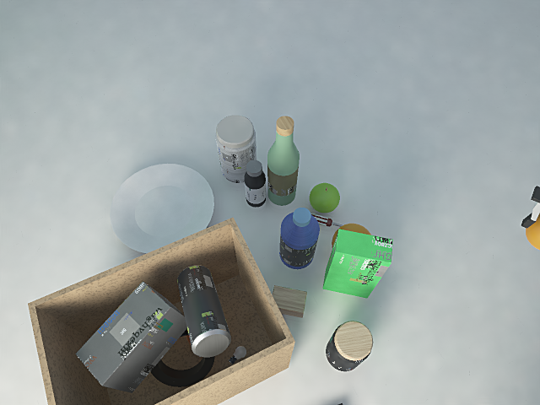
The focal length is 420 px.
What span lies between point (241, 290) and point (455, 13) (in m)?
1.002

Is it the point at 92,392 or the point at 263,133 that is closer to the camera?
the point at 92,392

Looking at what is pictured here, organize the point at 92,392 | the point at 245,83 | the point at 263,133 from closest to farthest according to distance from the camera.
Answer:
the point at 92,392 < the point at 263,133 < the point at 245,83

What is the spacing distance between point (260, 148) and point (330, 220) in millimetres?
244

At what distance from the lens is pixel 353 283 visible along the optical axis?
738 mm

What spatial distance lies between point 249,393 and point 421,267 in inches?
15.75

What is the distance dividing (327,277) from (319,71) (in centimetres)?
58.6

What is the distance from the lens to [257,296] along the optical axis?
664 mm

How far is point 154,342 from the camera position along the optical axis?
578 millimetres

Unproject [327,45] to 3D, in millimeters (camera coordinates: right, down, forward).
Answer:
(156, -426, 1137)

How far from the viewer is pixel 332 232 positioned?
86.0cm

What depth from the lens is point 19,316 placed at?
0.774 meters

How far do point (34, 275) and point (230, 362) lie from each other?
1.384 ft

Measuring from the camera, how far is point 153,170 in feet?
2.993

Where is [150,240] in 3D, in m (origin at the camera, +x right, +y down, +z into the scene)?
(-0.239, 0.075, 0.841)

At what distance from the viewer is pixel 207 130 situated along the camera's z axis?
3.252 ft

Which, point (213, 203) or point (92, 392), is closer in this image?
point (92, 392)

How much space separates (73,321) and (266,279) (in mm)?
338

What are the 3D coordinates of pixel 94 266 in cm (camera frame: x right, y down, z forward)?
(-34.4, 12.5, 82.3)

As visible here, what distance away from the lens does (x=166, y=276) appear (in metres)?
0.671

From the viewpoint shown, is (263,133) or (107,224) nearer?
(107,224)

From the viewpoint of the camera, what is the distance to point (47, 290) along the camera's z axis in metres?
0.798

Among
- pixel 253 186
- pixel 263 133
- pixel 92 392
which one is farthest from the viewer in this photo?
pixel 263 133
